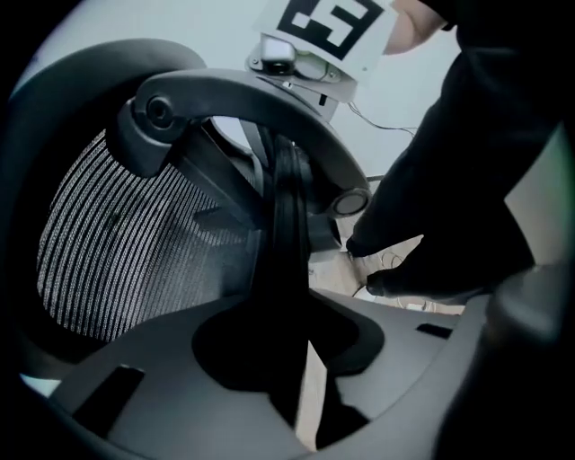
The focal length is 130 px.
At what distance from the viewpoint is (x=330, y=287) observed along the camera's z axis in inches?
36.16

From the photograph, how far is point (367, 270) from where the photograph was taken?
95.4cm

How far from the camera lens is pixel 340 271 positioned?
0.967 m

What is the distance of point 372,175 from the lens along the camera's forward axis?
1.332 m

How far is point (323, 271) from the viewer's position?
0.964 meters
